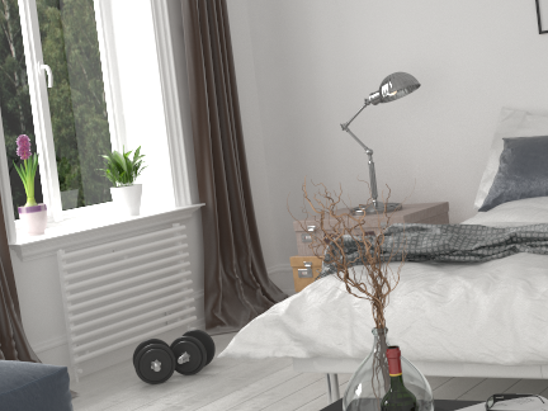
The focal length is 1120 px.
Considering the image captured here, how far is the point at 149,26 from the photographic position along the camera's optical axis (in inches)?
237

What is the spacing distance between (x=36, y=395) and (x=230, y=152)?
108 inches

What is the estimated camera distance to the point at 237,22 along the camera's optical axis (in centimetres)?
656

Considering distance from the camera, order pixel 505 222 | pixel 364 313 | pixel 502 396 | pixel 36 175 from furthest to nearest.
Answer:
pixel 36 175
pixel 505 222
pixel 364 313
pixel 502 396

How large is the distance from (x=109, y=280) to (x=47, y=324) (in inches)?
17.5

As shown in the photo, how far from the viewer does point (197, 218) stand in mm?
6170

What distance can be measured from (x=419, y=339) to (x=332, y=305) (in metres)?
0.38

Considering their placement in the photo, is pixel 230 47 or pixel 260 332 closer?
pixel 260 332

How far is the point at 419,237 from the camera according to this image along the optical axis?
13.5 ft

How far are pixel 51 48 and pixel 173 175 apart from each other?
0.91 meters

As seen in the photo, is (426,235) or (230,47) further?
(230,47)

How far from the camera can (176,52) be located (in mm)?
6094

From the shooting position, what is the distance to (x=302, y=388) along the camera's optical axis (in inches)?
181

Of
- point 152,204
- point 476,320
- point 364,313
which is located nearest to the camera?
point 476,320

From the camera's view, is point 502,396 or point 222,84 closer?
point 502,396

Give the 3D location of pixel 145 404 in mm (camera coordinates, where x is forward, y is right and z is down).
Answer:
(4700, -521, 808)

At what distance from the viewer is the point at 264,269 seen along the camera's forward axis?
21.3 ft

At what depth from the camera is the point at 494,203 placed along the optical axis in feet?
17.0

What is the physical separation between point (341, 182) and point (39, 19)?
1889mm

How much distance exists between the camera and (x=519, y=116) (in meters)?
5.62

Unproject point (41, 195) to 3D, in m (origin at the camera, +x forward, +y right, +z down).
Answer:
(5.74, -1.16, -0.05)

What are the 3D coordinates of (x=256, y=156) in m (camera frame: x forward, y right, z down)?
(6.65, -0.10, -0.29)

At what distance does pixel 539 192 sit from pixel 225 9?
2191mm
